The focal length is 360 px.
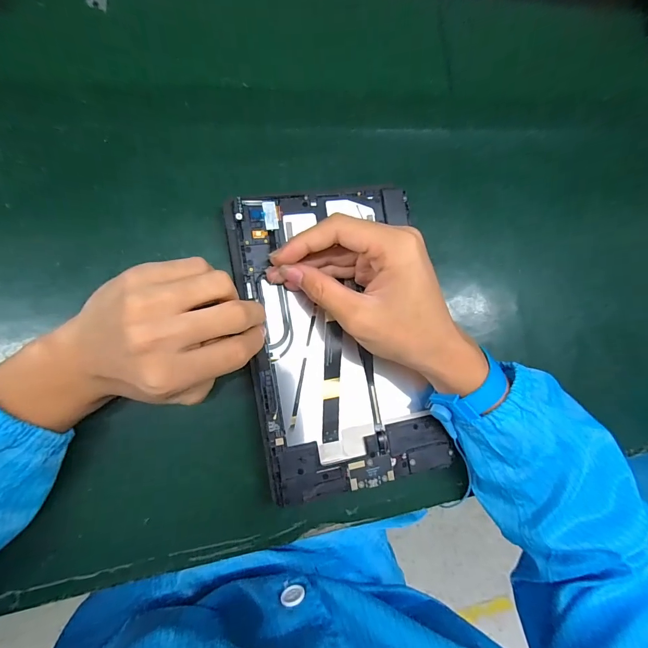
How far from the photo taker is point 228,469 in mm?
295

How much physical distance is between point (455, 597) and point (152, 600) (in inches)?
42.89

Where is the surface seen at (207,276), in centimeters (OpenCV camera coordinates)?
(-7.0, -2.8, 21.5)

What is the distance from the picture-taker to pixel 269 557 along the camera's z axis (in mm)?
376

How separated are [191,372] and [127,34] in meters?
0.310

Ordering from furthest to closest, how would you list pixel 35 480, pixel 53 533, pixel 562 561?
pixel 562 561 > pixel 53 533 > pixel 35 480

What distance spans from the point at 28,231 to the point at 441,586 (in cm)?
130.2

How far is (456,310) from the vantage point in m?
0.351

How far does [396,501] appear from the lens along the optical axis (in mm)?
318

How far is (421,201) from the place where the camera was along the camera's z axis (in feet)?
1.141

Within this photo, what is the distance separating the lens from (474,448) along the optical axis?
0.949ft

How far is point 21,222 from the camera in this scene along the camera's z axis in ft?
0.900

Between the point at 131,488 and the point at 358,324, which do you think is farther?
the point at 131,488

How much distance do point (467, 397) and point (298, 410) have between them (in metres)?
0.127

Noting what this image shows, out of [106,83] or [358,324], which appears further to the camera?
[106,83]

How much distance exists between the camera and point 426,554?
105.4 centimetres

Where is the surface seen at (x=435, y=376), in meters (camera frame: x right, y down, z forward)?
(0.080, 0.038, 0.259)

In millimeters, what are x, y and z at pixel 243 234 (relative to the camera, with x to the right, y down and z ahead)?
(-63, -71, 283)

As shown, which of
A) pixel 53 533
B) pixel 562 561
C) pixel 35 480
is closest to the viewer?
pixel 35 480

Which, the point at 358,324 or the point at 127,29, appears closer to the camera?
the point at 358,324

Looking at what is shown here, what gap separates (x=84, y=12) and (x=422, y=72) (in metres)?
0.308

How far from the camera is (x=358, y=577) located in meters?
0.382

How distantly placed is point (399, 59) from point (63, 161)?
0.323m
